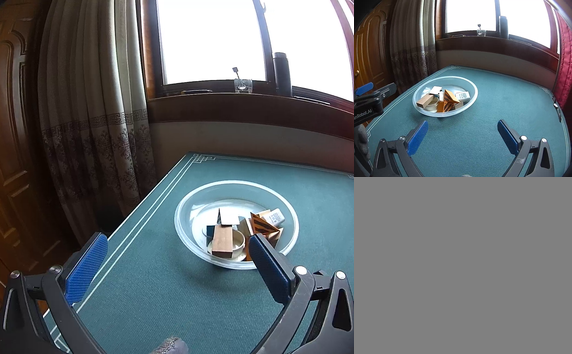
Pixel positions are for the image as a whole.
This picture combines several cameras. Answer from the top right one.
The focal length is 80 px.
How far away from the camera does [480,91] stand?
32.2 cm

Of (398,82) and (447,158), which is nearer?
(447,158)

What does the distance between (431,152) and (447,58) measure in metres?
0.703

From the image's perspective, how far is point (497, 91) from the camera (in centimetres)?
32.3

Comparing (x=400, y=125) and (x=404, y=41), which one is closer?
(x=400, y=125)

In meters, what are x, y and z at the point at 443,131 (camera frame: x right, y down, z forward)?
(-0.048, 0.089, 0.188)

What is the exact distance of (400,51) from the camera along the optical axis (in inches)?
23.91

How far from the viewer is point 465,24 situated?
0.527 metres

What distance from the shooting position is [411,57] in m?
0.715

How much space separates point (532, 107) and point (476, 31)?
0.642m

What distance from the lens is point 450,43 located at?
581 millimetres

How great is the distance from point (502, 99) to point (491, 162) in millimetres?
220

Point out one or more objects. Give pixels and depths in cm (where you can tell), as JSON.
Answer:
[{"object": "white printed box", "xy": [463, 95], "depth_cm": 25.9}, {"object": "clear plastic bowl", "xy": [451, 88]}, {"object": "squat cream jar", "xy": [432, 104], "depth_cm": 23.6}, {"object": "green felt table", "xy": [490, 129], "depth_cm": 19.0}, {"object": "plain wooden block", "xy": [424, 101], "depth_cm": 21.2}, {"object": "white card", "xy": [435, 90], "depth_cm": 25.9}]

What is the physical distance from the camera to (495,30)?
453 mm

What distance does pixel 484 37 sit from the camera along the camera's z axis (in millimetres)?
448

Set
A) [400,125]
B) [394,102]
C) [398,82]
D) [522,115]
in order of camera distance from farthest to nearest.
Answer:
[398,82], [394,102], [522,115], [400,125]

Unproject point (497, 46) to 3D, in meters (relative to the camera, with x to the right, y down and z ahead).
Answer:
(0.226, -0.319, 0.444)

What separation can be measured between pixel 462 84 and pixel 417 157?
0.972 ft
